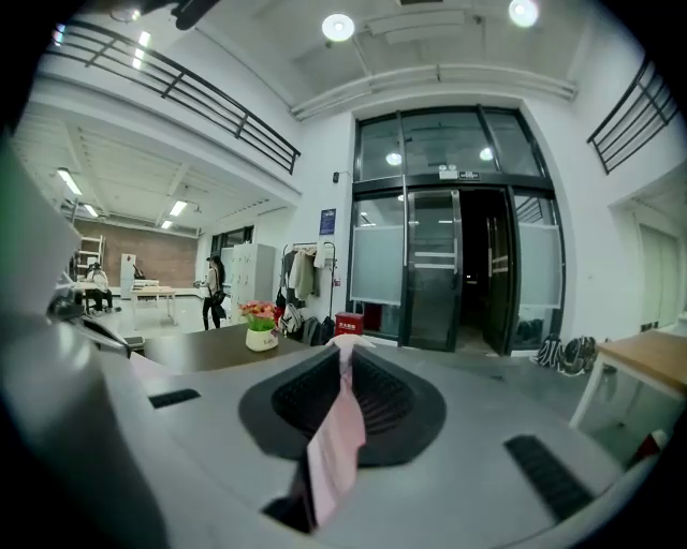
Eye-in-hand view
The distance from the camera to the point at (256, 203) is 3.42 m.
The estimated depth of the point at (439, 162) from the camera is 2.22 m.
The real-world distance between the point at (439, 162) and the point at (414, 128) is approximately 0.98 m.
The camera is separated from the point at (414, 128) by 2.40 m.
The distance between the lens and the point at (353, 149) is 2.76 m.
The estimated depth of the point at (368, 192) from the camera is 2.65 m.
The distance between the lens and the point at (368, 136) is 2.83 m.
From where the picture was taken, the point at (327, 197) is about 2.66 m away.
